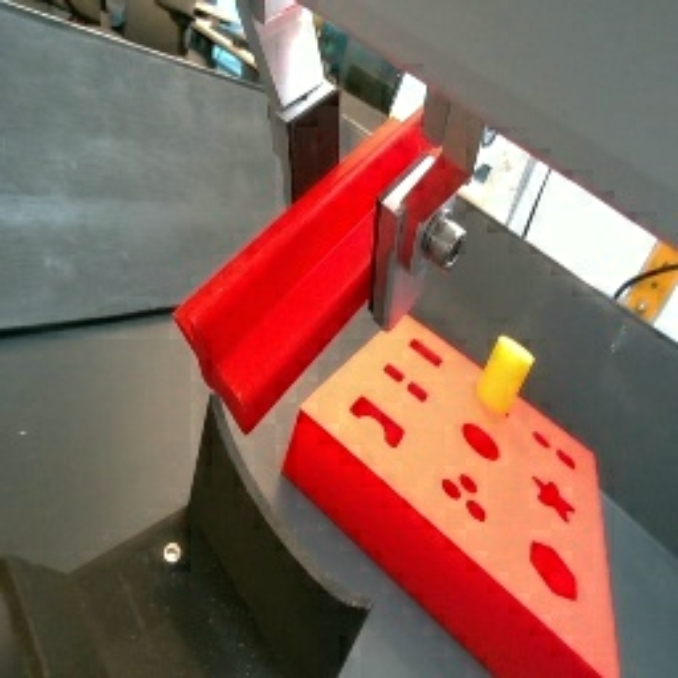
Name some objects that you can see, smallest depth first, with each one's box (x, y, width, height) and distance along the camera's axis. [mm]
1. red shape sorter board: [283, 318, 337, 360]; 288 mm
2. yellow cylinder peg: [477, 336, 58, 77]; 387 mm

